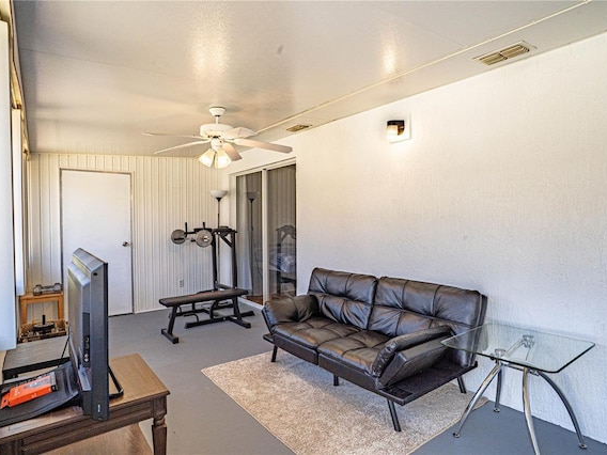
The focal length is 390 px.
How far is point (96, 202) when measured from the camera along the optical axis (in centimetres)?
581

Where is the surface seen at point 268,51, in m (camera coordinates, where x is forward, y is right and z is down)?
(2.44, -0.22, -1.11)

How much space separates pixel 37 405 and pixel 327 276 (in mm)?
2771

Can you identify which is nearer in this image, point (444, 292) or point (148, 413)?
point (148, 413)

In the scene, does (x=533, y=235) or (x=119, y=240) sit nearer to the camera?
(x=533, y=235)

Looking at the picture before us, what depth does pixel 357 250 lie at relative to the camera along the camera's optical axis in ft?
13.1

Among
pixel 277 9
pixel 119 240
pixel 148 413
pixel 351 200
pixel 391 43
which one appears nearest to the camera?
pixel 148 413

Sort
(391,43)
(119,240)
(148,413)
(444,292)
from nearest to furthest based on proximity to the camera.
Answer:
(148,413), (391,43), (444,292), (119,240)

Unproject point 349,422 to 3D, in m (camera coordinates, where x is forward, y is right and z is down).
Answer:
(2.56, 0.31, 1.30)

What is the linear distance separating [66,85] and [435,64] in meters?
2.78

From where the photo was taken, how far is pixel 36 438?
1.37 meters

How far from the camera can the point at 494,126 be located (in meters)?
2.81

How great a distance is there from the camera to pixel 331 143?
4303 millimetres

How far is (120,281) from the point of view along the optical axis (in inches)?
235

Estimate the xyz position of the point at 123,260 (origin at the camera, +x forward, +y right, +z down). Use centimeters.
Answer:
(600, -277, 50)

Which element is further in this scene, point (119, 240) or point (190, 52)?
point (119, 240)

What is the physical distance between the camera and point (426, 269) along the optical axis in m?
3.31

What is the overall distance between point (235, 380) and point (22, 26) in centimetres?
279

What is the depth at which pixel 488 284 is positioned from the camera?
2873mm

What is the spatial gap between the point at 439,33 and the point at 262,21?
1019mm

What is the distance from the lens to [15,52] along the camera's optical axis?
233 cm

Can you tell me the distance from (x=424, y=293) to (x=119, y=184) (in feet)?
16.1

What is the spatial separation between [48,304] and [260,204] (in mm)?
3190
